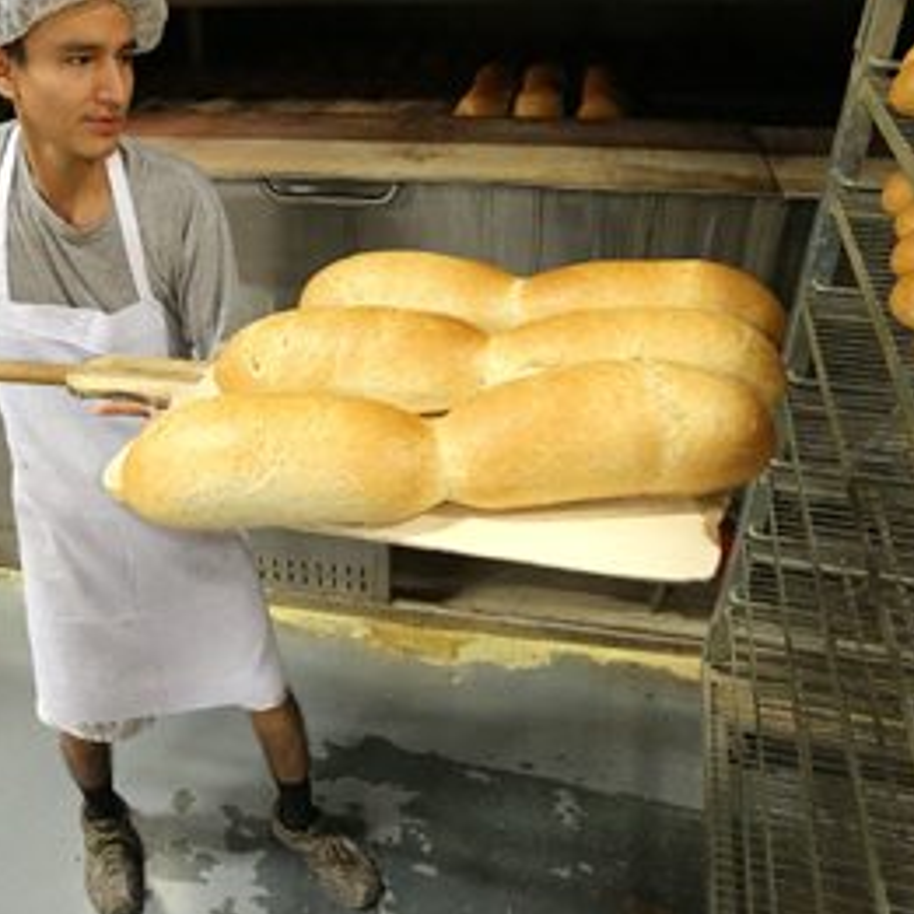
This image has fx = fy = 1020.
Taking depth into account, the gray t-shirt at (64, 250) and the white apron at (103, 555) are 46 cm apart.
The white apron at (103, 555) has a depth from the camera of 156 cm.
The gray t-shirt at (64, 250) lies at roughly 142 cm from the camera.
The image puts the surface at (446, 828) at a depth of 199 cm.
